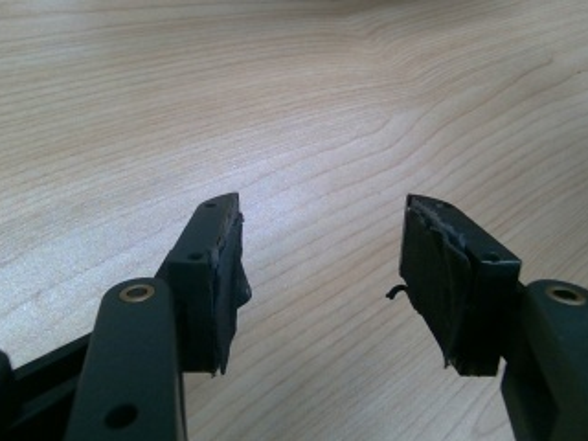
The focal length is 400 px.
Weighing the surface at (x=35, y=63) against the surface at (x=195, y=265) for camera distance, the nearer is the surface at (x=195, y=265).
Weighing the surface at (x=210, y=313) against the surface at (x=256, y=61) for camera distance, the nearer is the surface at (x=210, y=313).
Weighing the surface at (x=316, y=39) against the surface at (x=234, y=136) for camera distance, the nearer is the surface at (x=234, y=136).
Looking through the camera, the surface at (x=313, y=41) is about 19.5 cm away.
